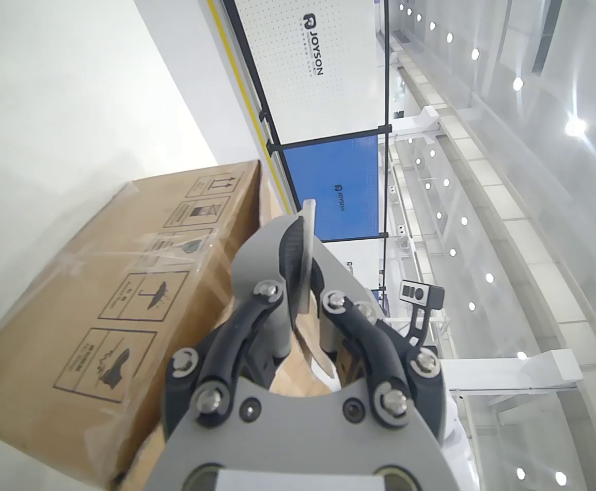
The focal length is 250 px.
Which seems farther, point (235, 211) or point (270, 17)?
point (270, 17)

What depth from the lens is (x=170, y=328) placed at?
0.410ft

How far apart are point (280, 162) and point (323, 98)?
0.746 metres

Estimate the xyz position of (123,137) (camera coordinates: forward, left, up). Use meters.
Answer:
(0.274, 0.200, 0.124)

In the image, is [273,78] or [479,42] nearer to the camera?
[273,78]

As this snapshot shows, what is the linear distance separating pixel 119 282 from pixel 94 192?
0.474 feet

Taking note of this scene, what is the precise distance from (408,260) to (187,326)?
7.705 m

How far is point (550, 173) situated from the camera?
4.635 meters

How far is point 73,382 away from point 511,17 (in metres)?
8.051

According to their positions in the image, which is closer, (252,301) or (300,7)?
(252,301)

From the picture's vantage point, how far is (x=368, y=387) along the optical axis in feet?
0.218

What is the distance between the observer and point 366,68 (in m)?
1.790

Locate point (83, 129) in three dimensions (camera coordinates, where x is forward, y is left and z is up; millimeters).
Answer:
(231, 211, 114)

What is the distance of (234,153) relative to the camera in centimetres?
176.9

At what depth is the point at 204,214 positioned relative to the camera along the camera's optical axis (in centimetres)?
19.1

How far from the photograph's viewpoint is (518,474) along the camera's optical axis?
176.26 inches

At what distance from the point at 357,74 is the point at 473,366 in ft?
18.663

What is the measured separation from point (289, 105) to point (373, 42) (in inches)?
30.58

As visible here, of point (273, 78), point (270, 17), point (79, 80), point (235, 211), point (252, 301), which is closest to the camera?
point (252, 301)

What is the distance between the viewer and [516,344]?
5053 millimetres

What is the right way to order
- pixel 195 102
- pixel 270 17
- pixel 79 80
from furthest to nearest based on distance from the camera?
1. pixel 270 17
2. pixel 195 102
3. pixel 79 80

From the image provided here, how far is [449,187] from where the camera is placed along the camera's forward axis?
6976 millimetres

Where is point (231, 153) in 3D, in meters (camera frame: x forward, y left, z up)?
(1.727, 0.469, 0.655)
